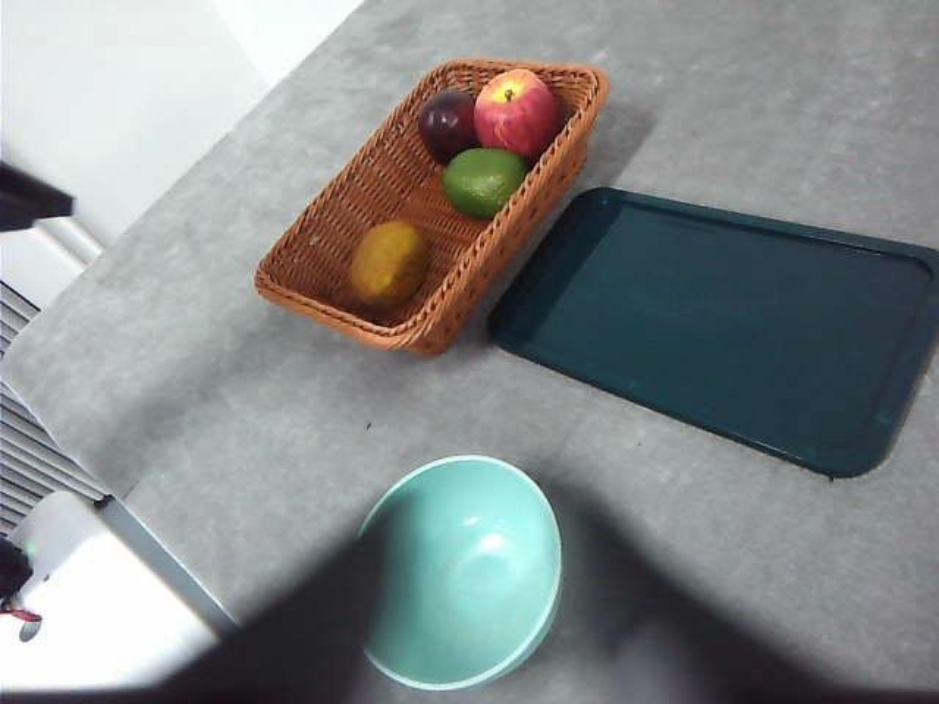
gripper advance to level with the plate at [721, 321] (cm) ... 30.1
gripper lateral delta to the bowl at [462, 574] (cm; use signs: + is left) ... +1.1
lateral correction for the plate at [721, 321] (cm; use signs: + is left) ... -15.5
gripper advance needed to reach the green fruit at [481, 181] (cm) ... 41.9
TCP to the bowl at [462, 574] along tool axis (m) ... 0.210
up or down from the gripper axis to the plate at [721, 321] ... down
